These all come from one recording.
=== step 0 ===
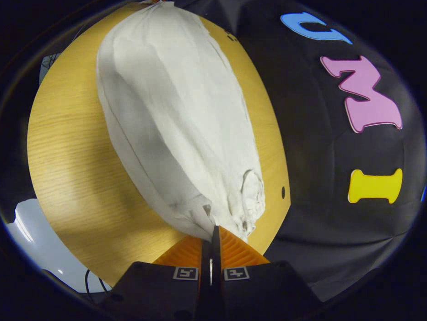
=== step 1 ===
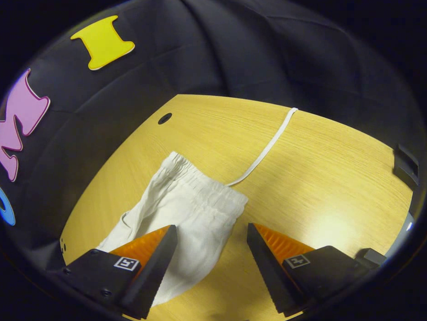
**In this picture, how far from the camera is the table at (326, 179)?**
0.127 metres

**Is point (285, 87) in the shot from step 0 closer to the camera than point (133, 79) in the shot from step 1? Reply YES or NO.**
NO

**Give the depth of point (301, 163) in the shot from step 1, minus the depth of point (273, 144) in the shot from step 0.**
-0.320 metres

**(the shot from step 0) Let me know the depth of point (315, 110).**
0.430 metres

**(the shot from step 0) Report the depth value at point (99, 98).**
0.102 metres

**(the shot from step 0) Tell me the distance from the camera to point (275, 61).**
0.441 metres

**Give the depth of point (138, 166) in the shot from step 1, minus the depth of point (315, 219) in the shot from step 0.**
-0.245 metres

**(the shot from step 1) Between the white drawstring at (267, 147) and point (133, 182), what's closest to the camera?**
The white drawstring at (267, 147)

